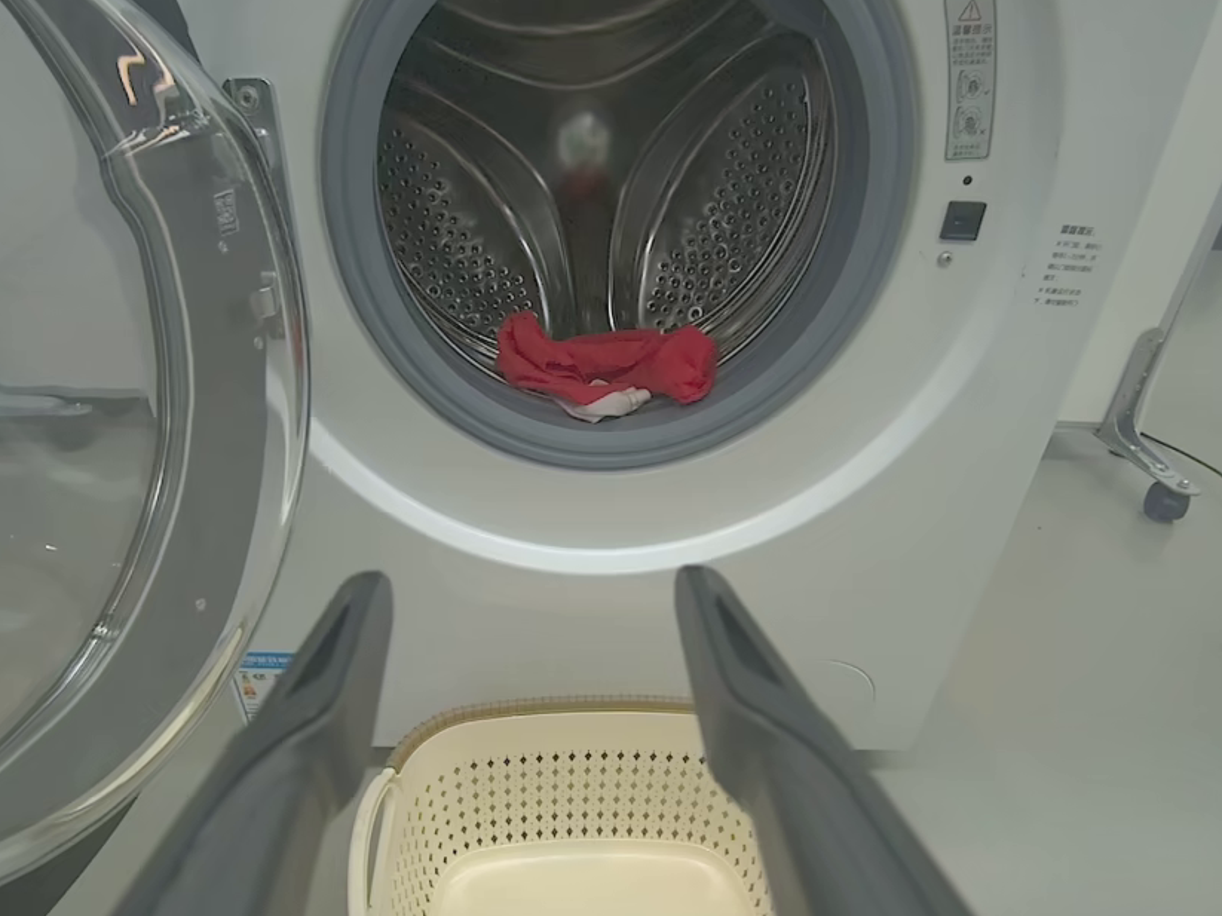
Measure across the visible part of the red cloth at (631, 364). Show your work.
Real size ≈ 14.7 cm
Edges: (498, 353), (714, 371)
Size in pixels = sqrt((714 - 498)^2 + (371 - 353)^2) = 217 px
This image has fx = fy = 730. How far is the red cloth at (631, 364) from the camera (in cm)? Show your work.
Distance = focal length * real size / size in pixels = 730 * 14.7 / 217 = 49.5 cm
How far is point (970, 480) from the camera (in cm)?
44.8
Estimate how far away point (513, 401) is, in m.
0.464
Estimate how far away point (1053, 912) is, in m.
0.497
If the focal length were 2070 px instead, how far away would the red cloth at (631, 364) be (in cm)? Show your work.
Distance = focal length * real size / size in pixels = 2070 * 14.7 / 217 = 140.2 cm
